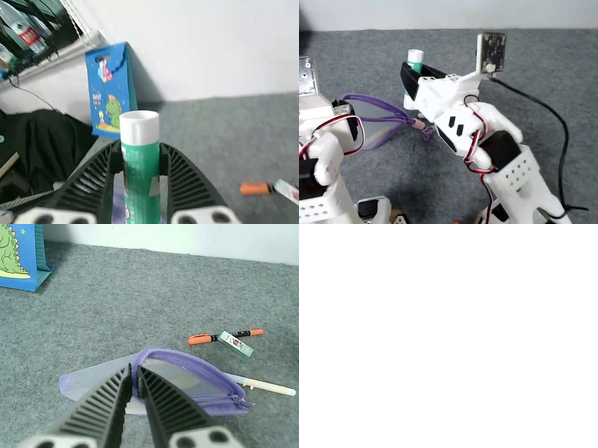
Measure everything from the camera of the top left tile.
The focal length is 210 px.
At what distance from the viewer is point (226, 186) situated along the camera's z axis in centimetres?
35.8

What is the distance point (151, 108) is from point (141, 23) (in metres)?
0.275

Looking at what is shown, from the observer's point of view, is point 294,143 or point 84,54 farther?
point 84,54

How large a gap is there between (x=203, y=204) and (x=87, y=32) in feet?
2.125

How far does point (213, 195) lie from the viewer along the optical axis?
8.6 centimetres

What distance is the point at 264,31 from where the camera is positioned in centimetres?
40.3

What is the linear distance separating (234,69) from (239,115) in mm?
107

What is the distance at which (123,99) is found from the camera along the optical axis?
0.634 metres

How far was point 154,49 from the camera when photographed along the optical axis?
1.825 ft

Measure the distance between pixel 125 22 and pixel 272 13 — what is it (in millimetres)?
326

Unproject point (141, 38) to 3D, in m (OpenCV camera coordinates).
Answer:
(-0.015, -0.185, 0.552)

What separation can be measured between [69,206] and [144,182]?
4.7 centimetres

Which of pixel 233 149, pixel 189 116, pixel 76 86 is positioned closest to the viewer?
pixel 233 149

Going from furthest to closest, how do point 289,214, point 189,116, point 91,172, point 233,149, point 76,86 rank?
point 76,86 → point 189,116 → point 233,149 → point 289,214 → point 91,172

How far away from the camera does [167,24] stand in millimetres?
487

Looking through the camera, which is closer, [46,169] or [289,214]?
[289,214]

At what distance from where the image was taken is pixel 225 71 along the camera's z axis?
1.643ft

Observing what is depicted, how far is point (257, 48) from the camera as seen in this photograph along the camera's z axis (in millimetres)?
431

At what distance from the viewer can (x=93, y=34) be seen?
620 millimetres

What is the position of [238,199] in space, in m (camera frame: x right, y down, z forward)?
(0.144, 0.140, 0.333)

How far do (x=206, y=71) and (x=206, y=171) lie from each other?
24.8 cm

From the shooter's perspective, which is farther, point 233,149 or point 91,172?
point 233,149

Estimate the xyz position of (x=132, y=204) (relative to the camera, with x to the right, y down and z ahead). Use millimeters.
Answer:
(-8, 55, 124)
